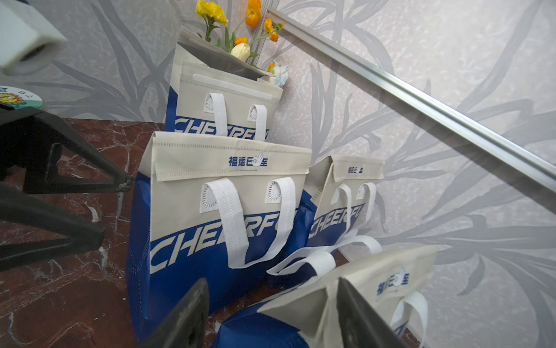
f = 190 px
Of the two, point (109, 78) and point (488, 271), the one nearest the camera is point (488, 271).
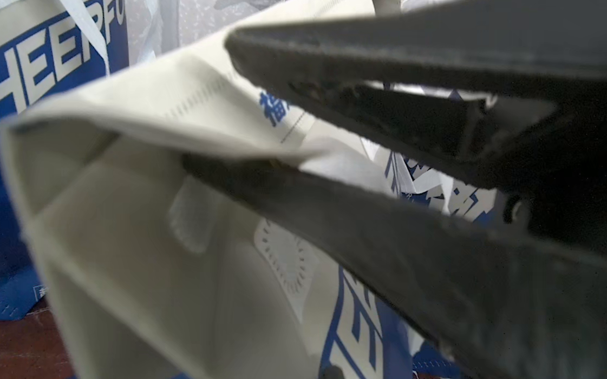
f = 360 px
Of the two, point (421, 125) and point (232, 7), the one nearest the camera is point (421, 125).
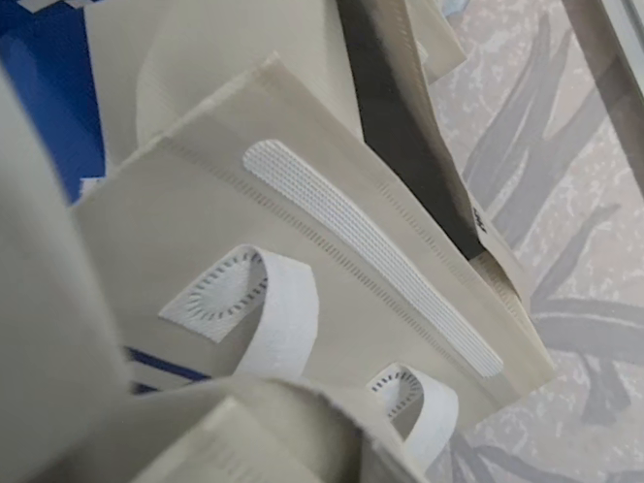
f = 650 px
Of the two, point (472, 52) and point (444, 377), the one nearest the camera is point (444, 377).
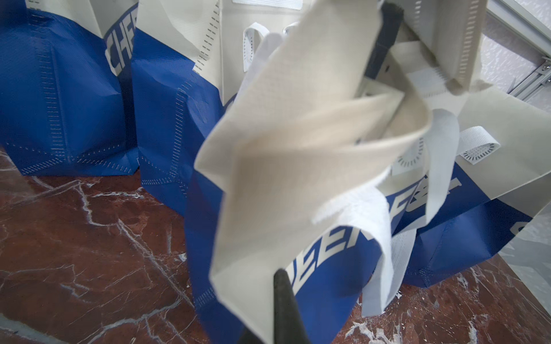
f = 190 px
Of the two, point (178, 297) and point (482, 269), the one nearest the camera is point (178, 297).
